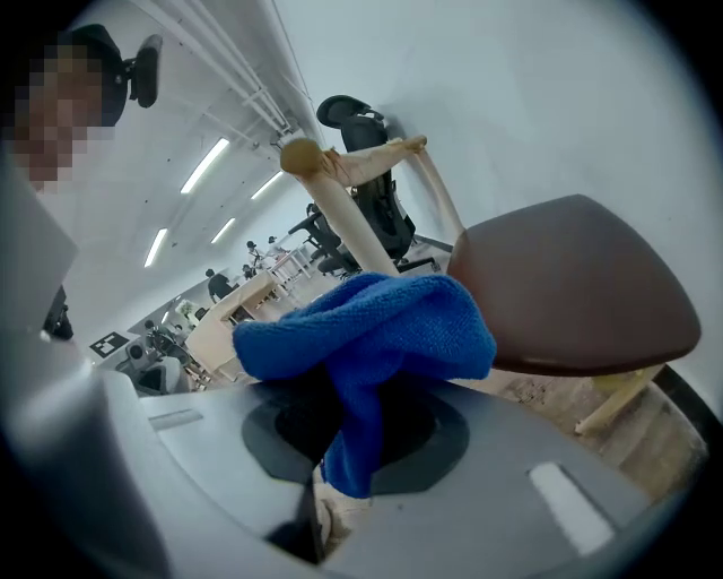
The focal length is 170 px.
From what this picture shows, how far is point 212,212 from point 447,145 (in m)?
5.474

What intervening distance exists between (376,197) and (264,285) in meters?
1.952

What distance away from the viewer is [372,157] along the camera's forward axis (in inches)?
10.51

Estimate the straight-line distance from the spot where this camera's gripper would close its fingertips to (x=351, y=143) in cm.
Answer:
75.5

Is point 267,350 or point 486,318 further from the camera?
point 486,318

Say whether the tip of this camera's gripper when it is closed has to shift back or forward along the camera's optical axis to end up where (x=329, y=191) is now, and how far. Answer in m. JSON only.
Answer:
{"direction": "forward", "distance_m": 0.027}

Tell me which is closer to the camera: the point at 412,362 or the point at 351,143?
the point at 412,362

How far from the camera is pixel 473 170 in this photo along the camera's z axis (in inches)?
19.08

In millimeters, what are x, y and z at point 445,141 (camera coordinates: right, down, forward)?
(322, -551, 503)

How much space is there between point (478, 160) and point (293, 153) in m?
0.639

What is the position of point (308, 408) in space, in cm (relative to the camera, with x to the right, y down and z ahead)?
(-2.5, 5.8, 6.7)

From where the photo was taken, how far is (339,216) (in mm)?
143

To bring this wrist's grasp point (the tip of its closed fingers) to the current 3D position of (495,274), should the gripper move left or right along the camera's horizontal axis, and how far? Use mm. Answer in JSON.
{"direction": "right", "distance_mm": 222}

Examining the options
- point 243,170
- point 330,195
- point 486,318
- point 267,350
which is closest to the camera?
point 267,350

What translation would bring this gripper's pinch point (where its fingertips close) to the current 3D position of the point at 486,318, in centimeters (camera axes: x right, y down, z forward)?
(17.1, -0.9, 8.8)

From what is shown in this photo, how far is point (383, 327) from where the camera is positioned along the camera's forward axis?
7.7cm

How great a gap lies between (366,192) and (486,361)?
78.4 centimetres

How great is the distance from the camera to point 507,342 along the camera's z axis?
155 mm

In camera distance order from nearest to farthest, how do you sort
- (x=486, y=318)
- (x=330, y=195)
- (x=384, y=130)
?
1. (x=330, y=195)
2. (x=486, y=318)
3. (x=384, y=130)

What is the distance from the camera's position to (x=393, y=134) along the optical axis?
29.85 inches

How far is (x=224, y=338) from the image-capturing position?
53.96 inches

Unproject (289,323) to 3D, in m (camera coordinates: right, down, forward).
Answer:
(-0.032, 0.017, 0.071)

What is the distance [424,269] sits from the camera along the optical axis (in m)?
1.177

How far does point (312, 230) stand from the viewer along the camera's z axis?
0.826 m

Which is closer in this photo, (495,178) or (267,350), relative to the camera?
(267,350)

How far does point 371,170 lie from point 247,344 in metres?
0.317
